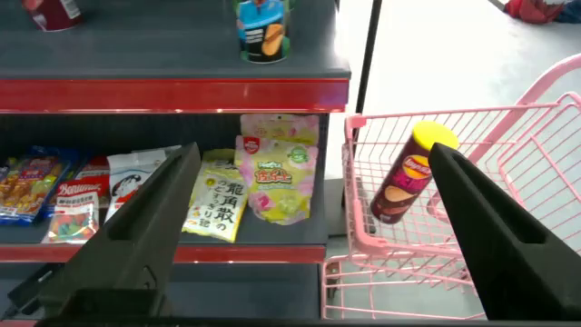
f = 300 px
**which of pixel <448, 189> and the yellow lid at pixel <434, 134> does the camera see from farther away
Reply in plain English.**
Between pixel <448, 189> and the yellow lid at pixel <434, 134>, the greater distance from the camera belongs to the yellow lid at pixel <434, 134>.

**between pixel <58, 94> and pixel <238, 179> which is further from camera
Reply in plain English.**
Of pixel <58, 94> and pixel <238, 179>, the one sitting further away is pixel <238, 179>.

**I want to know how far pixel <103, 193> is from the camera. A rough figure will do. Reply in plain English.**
From the lens, pixel <103, 193> is about 72 centimetres away.

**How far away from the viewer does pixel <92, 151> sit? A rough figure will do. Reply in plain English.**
From the viewpoint of this photo, pixel <92, 151> is 86 centimetres away.

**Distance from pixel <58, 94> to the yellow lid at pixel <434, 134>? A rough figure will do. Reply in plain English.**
Measured point to point, the yellow lid at pixel <434, 134> and pixel <58, 94> are 52 centimetres apart.

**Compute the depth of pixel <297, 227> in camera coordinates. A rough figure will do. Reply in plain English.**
In this image, the depth of pixel <297, 227> is roughly 69 centimetres.

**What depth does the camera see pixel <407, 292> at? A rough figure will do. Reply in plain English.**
The image puts pixel <407, 292> at a depth of 106 centimetres.

